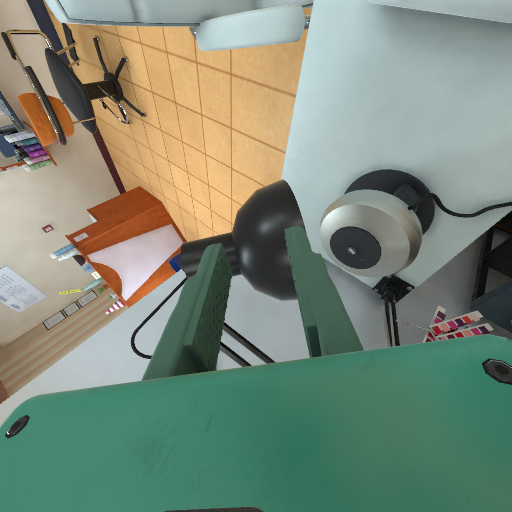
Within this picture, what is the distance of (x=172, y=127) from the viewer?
2.01 meters

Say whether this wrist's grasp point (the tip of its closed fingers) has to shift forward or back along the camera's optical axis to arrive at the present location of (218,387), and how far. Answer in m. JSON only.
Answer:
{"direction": "back", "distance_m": 0.101}

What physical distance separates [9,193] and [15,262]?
40.37 inches

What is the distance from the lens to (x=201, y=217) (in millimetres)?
2637

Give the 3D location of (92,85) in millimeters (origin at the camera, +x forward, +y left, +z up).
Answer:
(1940, 1413, 1473)

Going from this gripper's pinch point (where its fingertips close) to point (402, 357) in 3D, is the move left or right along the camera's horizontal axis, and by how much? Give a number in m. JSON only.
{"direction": "right", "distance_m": 0.026}

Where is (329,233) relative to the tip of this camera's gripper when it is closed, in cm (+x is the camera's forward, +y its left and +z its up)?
(28.5, -14.0, 3.4)

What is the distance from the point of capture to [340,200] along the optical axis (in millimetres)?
398

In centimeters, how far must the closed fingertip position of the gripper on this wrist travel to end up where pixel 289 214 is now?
10.1

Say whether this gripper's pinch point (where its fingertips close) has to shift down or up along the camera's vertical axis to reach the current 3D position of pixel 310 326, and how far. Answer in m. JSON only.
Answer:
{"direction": "down", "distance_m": 0.031}

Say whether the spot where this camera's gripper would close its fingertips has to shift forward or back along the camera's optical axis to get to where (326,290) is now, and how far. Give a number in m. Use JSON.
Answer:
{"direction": "back", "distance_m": 0.068}

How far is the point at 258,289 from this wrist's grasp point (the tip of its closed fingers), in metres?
0.14

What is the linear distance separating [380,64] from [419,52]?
0.166 feet

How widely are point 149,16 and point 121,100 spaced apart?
7.035 ft

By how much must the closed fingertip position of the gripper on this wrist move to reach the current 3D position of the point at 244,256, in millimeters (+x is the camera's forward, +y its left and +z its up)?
(114, 14, -10)

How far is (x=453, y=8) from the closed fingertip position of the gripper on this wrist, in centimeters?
34.4

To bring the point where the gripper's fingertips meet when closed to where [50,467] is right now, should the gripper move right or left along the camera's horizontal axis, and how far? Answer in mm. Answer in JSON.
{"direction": "left", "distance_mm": 38}

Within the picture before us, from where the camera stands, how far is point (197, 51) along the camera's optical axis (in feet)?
4.61

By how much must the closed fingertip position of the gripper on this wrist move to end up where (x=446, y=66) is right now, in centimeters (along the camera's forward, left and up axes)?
(16.3, -26.1, 25.1)

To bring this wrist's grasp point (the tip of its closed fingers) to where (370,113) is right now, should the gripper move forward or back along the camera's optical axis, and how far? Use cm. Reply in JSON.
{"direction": "forward", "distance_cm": 24.8}
